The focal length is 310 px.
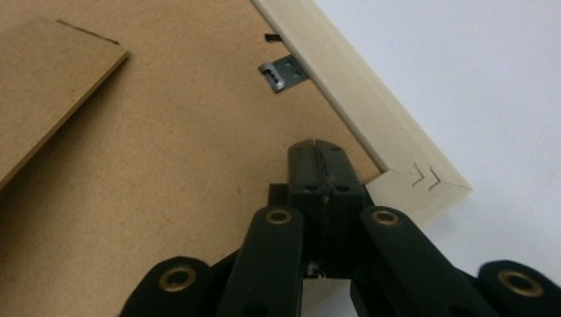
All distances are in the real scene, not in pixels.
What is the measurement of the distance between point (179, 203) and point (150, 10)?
0.118 metres

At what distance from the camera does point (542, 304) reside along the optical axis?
0.168 ft

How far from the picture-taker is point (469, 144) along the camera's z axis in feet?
0.473

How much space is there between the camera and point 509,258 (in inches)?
4.93

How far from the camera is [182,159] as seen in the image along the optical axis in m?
0.126

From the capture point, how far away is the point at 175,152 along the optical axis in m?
0.128

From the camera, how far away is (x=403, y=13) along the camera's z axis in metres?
0.173

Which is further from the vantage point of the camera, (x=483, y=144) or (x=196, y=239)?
(x=483, y=144)

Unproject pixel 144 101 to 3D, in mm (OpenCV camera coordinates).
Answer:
(-63, -27, 145)

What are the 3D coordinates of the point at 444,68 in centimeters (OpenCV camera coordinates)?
(8.5, -4.7, 16.0)

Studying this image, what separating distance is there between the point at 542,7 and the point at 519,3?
0.014 meters

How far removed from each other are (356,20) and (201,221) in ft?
0.431

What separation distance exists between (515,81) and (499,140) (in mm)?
41

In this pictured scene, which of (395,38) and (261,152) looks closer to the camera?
(261,152)

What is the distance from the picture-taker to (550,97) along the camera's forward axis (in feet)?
0.526

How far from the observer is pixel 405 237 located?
6.5cm

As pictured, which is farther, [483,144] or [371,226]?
[483,144]

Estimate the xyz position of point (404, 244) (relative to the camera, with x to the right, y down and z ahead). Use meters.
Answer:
(0.025, 0.017, 0.064)

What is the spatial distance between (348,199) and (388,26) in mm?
128

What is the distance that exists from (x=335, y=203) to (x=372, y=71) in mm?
96

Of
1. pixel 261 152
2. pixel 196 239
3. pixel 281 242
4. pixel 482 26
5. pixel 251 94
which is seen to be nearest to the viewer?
pixel 281 242

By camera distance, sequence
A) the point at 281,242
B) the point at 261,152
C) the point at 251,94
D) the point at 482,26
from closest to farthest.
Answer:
the point at 281,242
the point at 261,152
the point at 251,94
the point at 482,26

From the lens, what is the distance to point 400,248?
0.062m
